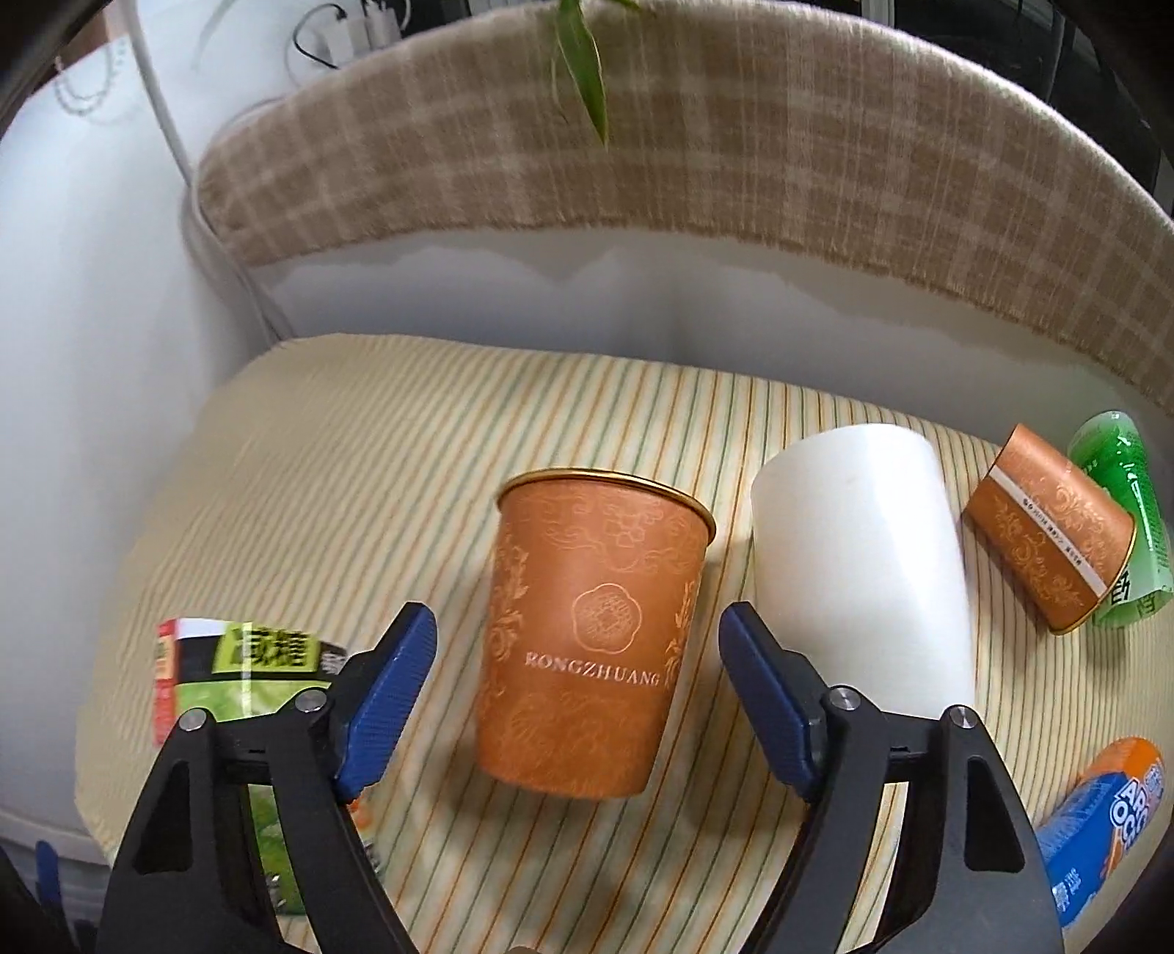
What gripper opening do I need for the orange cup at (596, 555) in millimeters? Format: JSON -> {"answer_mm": 54}
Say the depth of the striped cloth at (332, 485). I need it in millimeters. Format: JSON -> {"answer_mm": 219}
